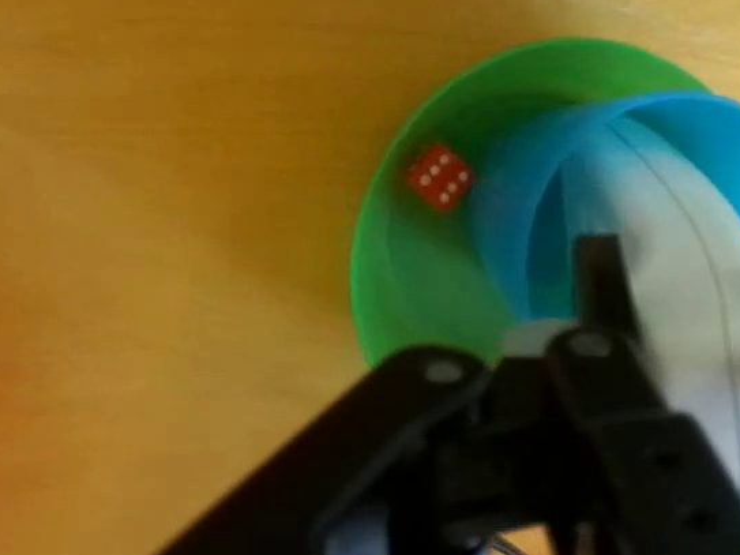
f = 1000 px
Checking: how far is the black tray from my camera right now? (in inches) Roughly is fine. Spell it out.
Not visible
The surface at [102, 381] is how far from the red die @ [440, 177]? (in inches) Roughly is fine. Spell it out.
Four inches
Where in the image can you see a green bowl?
[421, 289]
